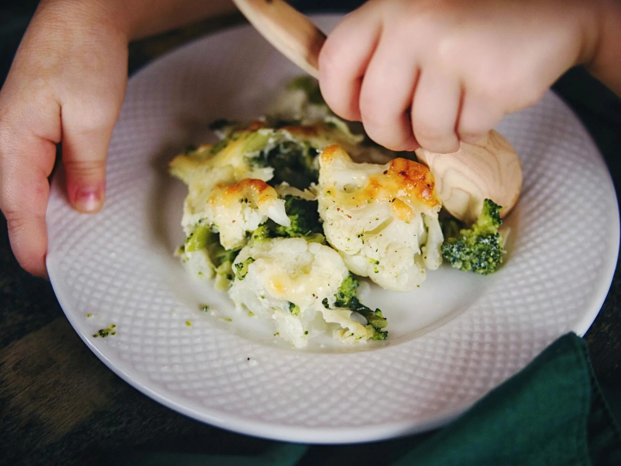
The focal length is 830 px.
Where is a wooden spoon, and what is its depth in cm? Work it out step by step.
Pixel: (475, 176)
Edges: (436, 180), (520, 171)
Apparent size = sqrt((520 - 436)^2 + (180 - 171)^2) = 84 px
True size: about 3.4 cm
Depth = focal length * true size / apparent size = 830 * 3.4 / 84 = 33.6 cm
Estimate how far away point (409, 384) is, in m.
0.288
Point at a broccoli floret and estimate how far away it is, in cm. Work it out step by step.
Pixel: (476, 242)
Edges: (457, 267), (501, 207)
Apparent size = sqrt((501 - 457)^2 + (267 - 207)^2) = 74 px
True size: about 2.9 cm
Depth = focal length * true size / apparent size = 830 * 2.9 / 74 = 32.5 cm
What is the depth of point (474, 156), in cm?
33.0
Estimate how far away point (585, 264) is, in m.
0.317
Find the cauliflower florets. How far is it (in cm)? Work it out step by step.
Pixel: (380, 217)
Edges: (326, 149), (424, 276)
Apparent size = sqrt((424 - 326)^2 + (276 - 149)^2) = 160 px
True size: about 6.2 cm
Depth = focal length * true size / apparent size = 830 * 6.2 / 160 = 32.2 cm
